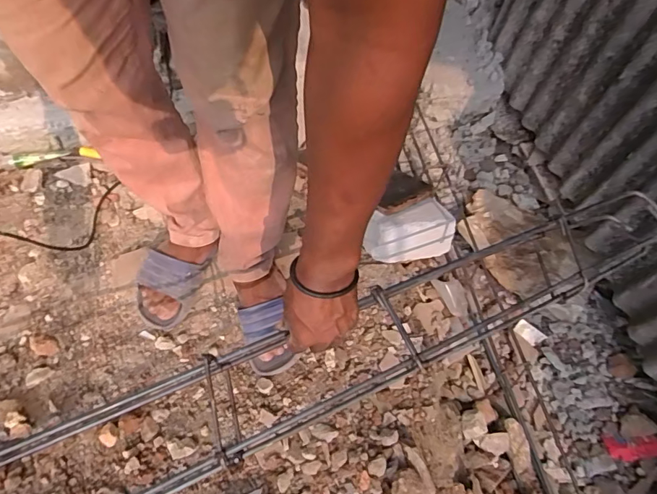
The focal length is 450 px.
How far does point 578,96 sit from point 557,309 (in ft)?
1.708

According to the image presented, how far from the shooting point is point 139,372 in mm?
760

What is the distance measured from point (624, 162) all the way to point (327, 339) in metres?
0.867

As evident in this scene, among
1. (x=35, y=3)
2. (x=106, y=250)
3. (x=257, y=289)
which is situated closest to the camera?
(x=35, y=3)

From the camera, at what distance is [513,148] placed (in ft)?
4.486

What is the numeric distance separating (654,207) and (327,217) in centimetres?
65.8

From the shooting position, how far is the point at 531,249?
119.5 centimetres

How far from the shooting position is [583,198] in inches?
44.29

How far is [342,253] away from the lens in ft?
1.388

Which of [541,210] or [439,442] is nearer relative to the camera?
[439,442]

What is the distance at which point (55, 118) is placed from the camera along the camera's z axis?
113.0 cm

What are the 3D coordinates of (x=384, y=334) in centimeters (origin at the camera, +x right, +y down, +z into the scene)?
(11.5, 18.0, 92.3)

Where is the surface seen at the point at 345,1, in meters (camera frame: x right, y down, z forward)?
(0.009, -0.132, 0.249)

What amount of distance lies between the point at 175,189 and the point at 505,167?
3.358 feet

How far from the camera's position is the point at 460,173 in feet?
4.484

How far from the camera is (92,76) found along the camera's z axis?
20.23 inches

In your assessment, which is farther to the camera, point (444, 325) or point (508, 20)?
point (508, 20)

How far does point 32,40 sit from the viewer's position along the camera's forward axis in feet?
1.504

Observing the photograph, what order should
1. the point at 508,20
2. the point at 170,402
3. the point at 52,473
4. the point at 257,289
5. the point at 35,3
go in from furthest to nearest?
the point at 508,20
the point at 257,289
the point at 170,402
the point at 52,473
the point at 35,3

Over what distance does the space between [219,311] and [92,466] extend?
32.4 centimetres

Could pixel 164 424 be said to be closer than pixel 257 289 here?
Yes

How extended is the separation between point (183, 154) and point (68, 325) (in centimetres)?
40.7

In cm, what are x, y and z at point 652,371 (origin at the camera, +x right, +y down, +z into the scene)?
(68.0, 26.2, 94.4)
